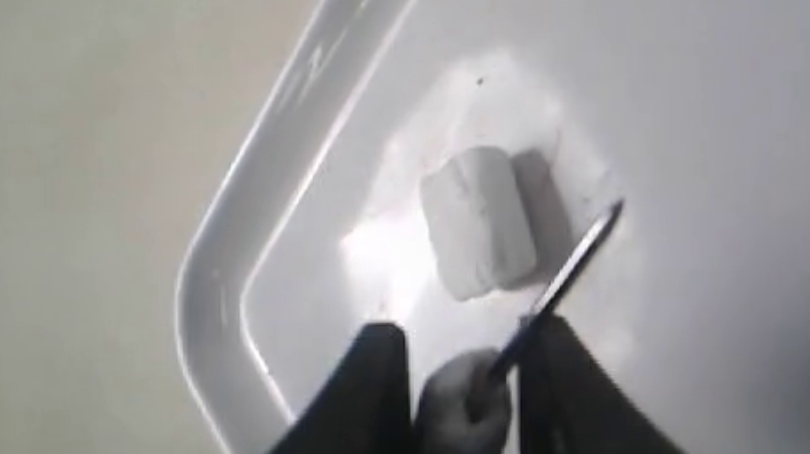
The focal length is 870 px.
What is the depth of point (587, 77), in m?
0.170
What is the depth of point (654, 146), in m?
0.161
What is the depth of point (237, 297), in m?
0.240
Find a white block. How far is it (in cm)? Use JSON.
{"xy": [471, 201], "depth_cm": 17.0}
